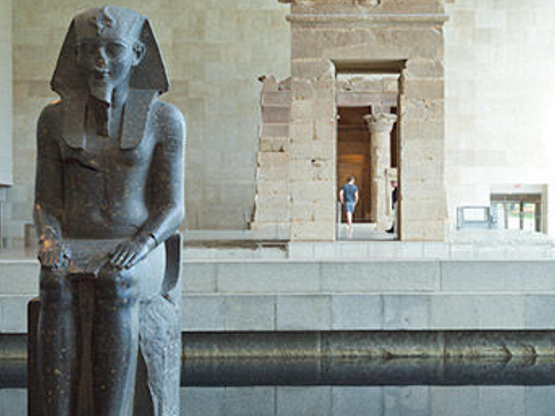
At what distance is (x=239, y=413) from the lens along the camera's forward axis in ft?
22.3

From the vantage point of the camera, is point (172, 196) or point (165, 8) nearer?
point (172, 196)

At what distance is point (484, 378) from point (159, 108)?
5.05m

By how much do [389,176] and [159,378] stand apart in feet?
54.1

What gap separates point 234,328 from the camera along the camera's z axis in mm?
8507

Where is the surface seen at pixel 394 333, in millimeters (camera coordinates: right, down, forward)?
(1229, 1314, 8395)

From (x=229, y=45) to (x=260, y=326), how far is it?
15.5 m

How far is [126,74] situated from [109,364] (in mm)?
1436

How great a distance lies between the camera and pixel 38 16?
23285mm

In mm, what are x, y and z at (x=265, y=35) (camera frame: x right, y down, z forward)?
(-304, -4777, 22841)

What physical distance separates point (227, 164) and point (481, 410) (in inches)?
657

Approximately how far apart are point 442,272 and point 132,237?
16.1ft

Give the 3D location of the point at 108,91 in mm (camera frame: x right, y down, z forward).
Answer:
(-815, -569, 4095)

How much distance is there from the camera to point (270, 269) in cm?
858

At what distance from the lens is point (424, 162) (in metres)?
12.8

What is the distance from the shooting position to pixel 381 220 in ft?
66.3

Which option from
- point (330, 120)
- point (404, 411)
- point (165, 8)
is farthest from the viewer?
point (165, 8)

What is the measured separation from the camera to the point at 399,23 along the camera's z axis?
42.0 feet

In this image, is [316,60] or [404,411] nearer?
[404,411]

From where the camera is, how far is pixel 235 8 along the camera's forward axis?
2282 cm

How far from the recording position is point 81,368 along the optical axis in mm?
3934

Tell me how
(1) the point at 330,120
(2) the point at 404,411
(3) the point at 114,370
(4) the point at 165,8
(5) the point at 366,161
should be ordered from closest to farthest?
(3) the point at 114,370, (2) the point at 404,411, (1) the point at 330,120, (4) the point at 165,8, (5) the point at 366,161

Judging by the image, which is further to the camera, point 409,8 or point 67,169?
point 409,8
